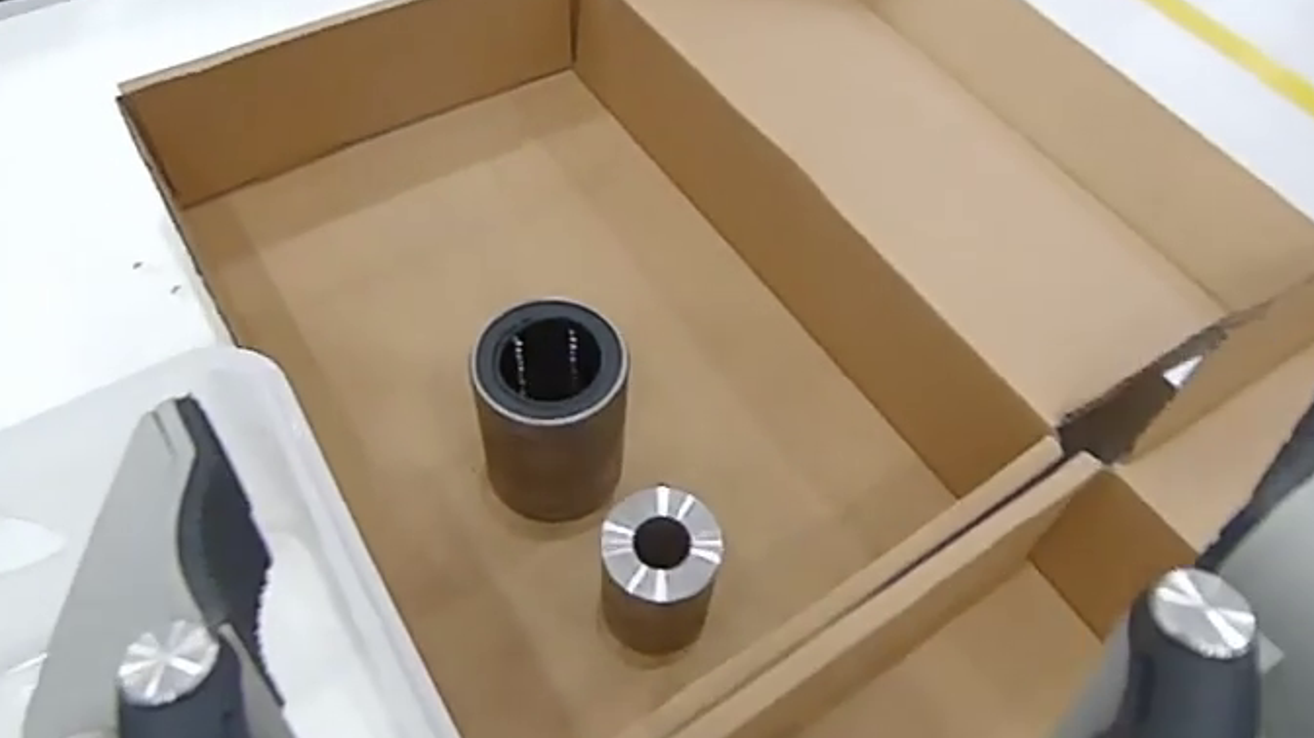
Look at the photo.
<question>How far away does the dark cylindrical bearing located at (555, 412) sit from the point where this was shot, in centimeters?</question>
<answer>28.8 centimeters</answer>
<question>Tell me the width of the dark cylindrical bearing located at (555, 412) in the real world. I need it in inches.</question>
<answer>1.8 inches</answer>
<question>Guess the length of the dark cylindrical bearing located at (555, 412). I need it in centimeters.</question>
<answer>8.1 centimeters</answer>
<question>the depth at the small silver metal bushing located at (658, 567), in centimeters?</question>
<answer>30.3 centimeters</answer>
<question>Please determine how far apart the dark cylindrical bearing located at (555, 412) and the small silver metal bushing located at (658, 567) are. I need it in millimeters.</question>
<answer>62 millimeters</answer>
